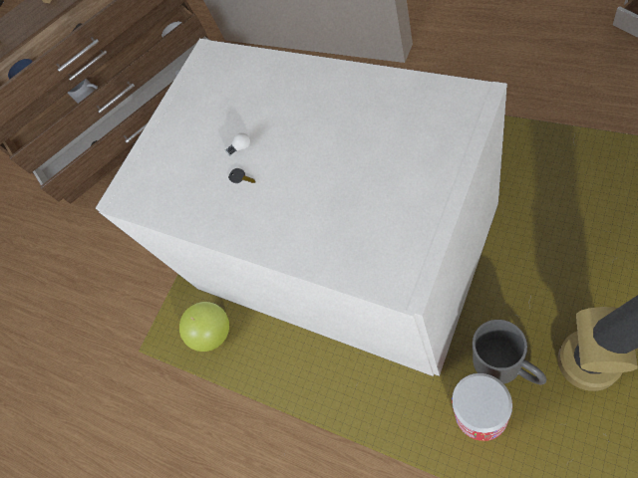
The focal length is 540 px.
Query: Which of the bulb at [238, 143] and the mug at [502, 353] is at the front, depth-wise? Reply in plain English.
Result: It's the bulb.
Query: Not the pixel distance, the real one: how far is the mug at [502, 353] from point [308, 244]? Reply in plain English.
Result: Straight line: 0.378 metres.
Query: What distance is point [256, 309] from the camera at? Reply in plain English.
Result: Approximately 0.937 metres.
